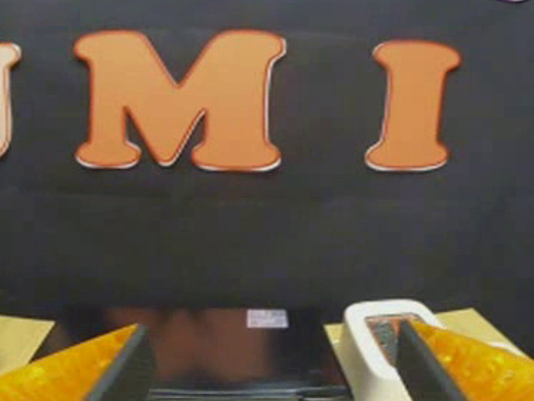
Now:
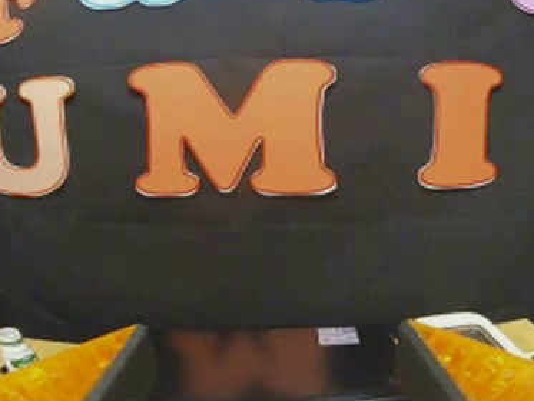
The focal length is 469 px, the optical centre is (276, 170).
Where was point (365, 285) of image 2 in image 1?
[305, 267]
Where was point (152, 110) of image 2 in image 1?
[96, 79]
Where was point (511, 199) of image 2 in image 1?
[462, 185]
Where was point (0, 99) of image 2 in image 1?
out of view
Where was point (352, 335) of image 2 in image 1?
[281, 319]
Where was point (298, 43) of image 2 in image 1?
[250, 15]
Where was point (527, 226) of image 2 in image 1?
[478, 215]
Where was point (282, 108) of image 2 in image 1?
[228, 80]
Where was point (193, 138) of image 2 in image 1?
[136, 108]
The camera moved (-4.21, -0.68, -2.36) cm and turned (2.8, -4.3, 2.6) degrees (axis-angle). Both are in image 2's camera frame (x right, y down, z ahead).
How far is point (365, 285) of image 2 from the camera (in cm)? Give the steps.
Match in image 1: (305, 267)
Lens distortion: too large to triangulate
Depth by eye ≈ 92.3 cm
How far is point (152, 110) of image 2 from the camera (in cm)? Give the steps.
Match in image 1: (96, 79)
Lens distortion: too large to triangulate
Depth by eye ≈ 89.9 cm
